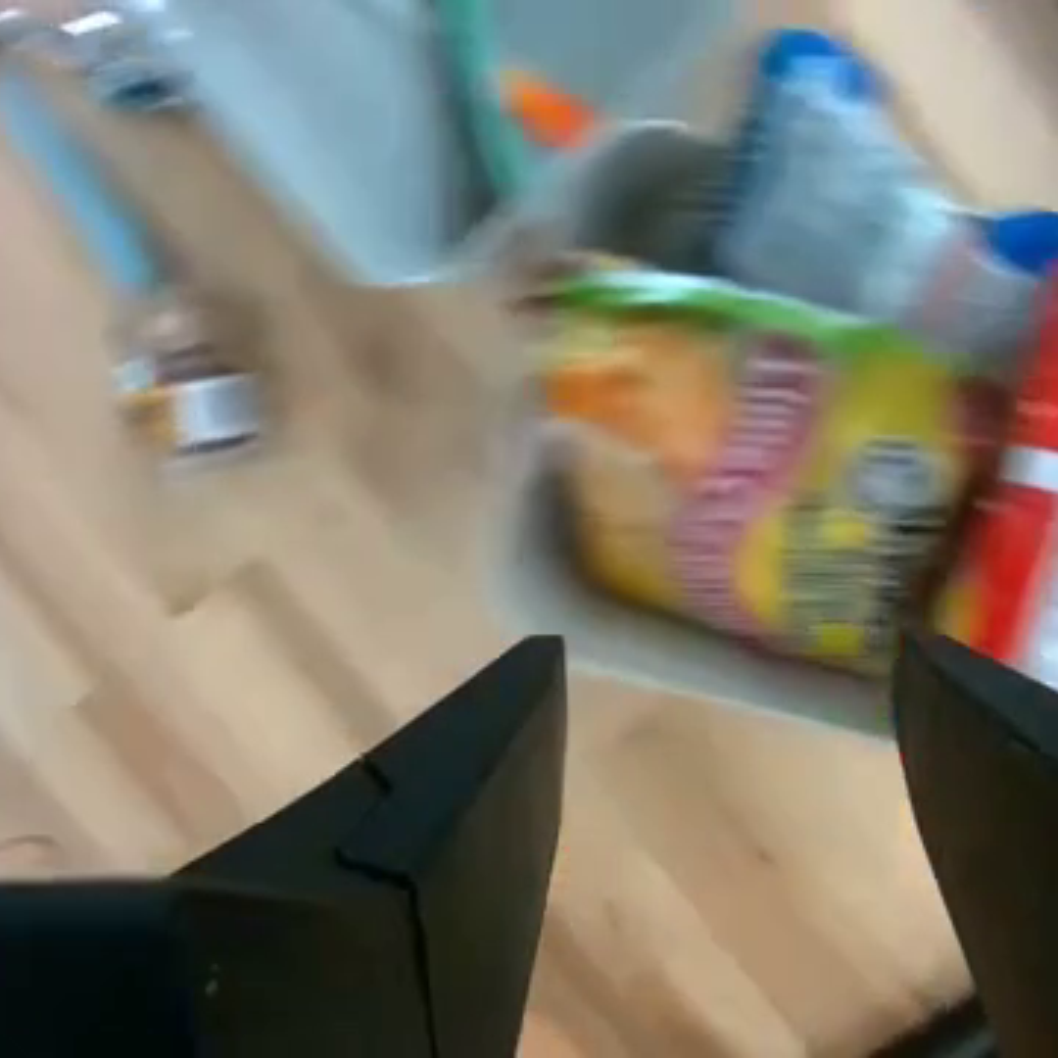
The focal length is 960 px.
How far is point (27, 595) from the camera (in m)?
0.35
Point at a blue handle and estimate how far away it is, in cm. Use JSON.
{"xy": [107, 221], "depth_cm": 31.5}
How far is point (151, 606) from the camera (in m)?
0.35
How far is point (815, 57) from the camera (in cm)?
20.7
